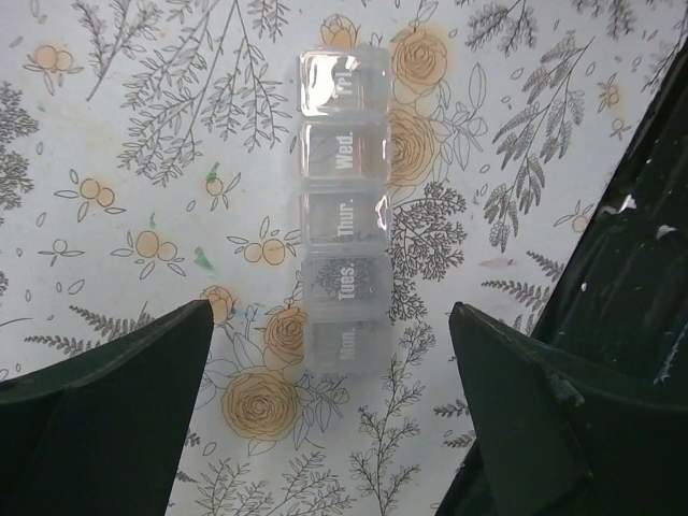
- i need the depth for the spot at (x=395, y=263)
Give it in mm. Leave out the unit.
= 210
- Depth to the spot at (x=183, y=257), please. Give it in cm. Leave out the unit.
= 20.4
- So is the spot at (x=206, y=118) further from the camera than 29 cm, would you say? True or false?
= False
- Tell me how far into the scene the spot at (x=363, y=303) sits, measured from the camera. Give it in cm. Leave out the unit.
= 21.2
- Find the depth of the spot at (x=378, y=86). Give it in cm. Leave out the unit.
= 19.8
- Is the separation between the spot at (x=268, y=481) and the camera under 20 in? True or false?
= True
